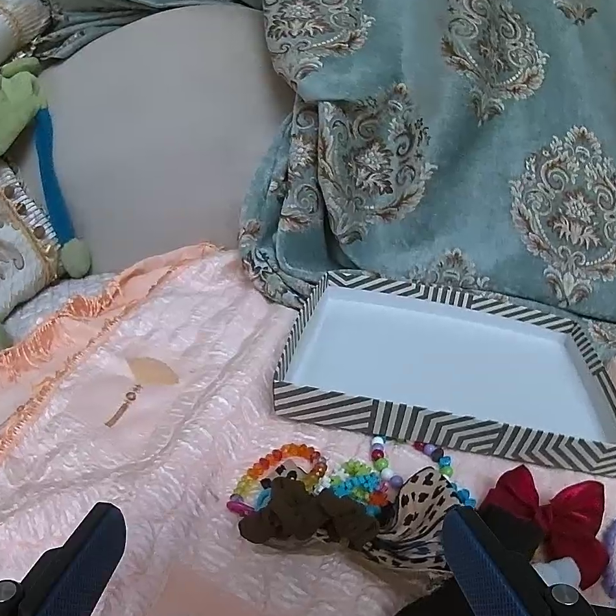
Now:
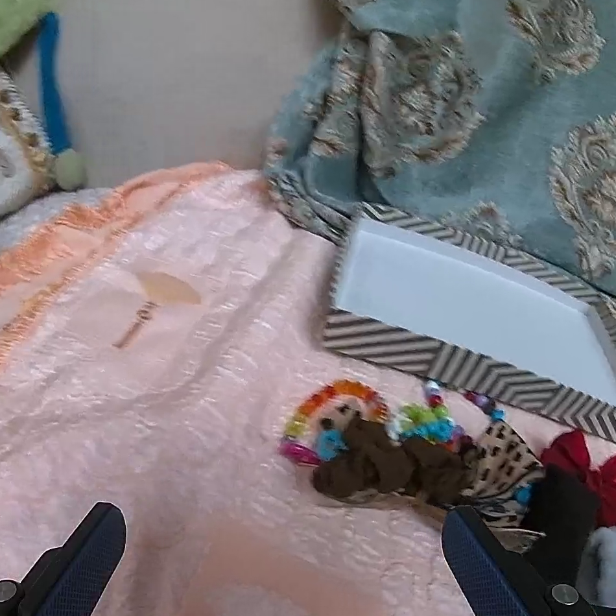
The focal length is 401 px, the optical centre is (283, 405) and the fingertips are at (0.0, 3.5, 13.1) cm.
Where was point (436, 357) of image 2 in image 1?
[373, 415]
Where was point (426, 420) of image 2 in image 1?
[358, 474]
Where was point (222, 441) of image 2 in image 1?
[176, 501]
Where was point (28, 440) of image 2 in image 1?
[31, 501]
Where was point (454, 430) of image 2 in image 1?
[388, 481]
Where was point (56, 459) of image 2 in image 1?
[51, 515]
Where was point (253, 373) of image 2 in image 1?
[207, 444]
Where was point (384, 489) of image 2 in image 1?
[305, 537]
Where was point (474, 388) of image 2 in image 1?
[420, 438]
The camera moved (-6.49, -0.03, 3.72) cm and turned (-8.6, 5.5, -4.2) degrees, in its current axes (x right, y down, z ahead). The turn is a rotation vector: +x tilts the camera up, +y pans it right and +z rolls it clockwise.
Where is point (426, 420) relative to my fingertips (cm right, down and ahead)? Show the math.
In image 1: (358, 474)
Lens distortion: small
Corrected for the turn = (358, 474) rotated by (8.6, -5.5, 4.2) degrees = (315, 416)
Shift in x = 315 − 426 = -111 px
Pixels from centre = 315 − 283 = 32 px
Depth = (focal length × move right − pixels from centre × move ahead) / shift = (401 × (-6.49) − 32 × 3.72) / (-111) = (-2602.49 − 119.04) / (-111) = -2721.53 / (-111) = 24.5 cm
Right of the camera ≈ 9.2 cm
Down from the camera ≈ 1.0 cm
Offset = (right, down, depth) − fingertips = (9.2, 1.0, 24.5) − (0.0, 3.5, 13.1) = (9.2, -2.5, 11.4) cm
Between the fingers? no
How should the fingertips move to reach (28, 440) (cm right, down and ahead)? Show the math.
In image 1: (31, 501)
Lens distortion: too large to triangulate
Estimated depth ≈ 19.7 cm
Right of the camera ≈ -14.7 cm
Down from the camera ≈ 2.1 cm
Offset = (right, down, depth) − fingertips = (-14.7, 2.1, 19.7) − (0.0, 3.5, 13.1) = (-14.7, -1.4, 6.6) cm
Between the fingers? no
